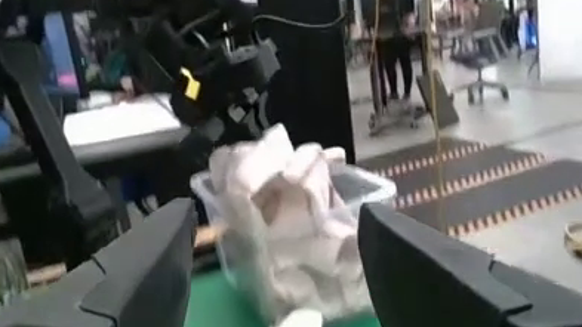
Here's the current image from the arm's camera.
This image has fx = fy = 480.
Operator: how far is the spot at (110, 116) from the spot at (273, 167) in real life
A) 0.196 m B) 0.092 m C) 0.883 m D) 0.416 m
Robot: C
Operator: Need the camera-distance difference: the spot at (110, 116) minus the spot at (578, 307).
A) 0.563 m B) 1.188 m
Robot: B
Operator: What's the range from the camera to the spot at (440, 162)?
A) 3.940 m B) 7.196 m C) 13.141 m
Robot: A
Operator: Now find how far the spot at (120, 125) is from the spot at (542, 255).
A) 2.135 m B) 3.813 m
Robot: A
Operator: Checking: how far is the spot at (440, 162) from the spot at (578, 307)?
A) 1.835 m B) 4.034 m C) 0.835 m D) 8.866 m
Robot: B
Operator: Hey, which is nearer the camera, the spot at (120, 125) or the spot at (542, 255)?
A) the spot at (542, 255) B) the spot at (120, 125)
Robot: B
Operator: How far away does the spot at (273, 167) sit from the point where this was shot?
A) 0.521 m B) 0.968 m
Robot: A
